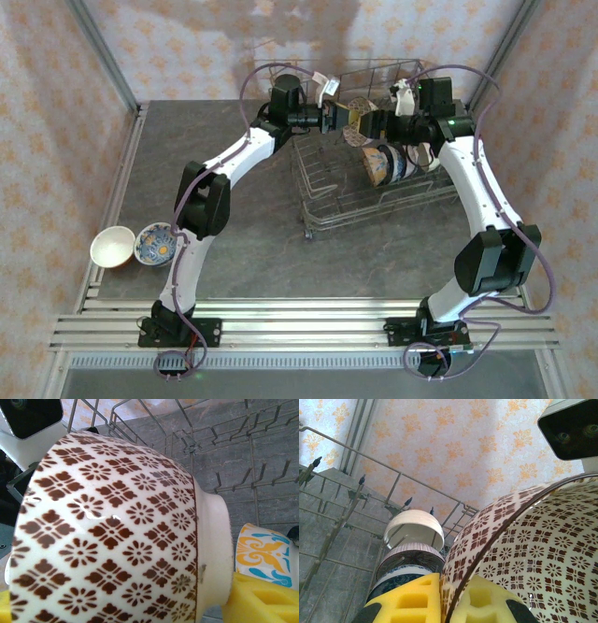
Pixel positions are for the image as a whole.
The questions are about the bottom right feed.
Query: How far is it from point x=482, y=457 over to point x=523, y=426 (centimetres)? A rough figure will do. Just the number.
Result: 13
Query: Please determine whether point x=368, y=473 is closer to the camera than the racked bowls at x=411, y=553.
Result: nope
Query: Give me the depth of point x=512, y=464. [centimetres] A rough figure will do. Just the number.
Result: 53
